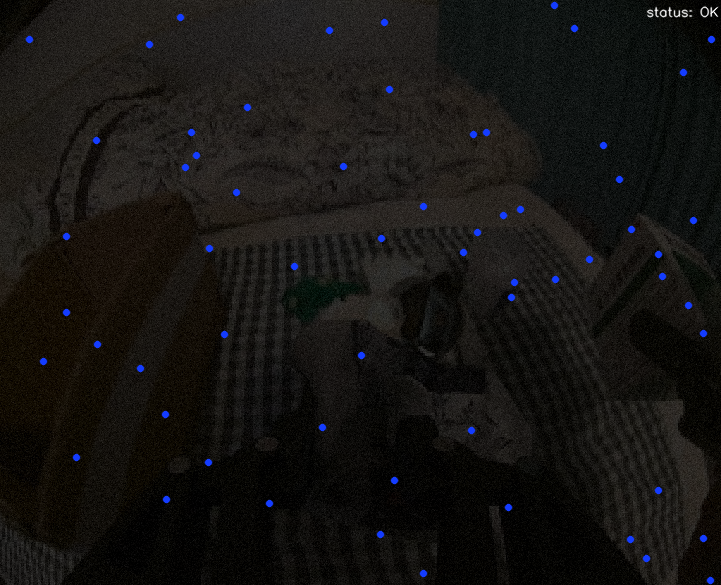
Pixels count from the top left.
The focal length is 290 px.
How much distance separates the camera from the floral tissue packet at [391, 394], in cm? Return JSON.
{"estimate_cm": 9.4}
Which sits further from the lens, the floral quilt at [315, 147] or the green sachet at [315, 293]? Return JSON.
{"estimate": "floral quilt"}
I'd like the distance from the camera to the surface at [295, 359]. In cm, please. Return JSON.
{"estimate_cm": 11.1}
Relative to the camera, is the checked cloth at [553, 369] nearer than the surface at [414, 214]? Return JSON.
{"estimate": true}
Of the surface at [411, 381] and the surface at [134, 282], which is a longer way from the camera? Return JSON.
{"estimate": "surface at [134, 282]"}
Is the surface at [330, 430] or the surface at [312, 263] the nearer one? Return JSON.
{"estimate": "surface at [330, 430]"}
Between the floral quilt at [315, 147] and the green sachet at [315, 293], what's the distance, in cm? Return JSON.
{"estimate_cm": 27.3}
